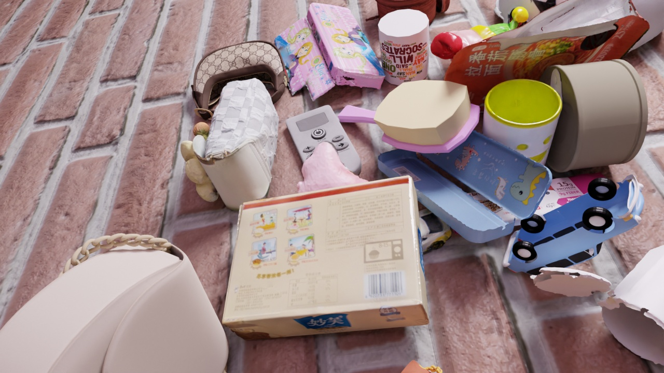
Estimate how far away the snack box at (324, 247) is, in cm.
51.9
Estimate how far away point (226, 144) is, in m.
0.598
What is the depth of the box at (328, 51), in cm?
80.8
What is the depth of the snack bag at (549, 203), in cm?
56.0
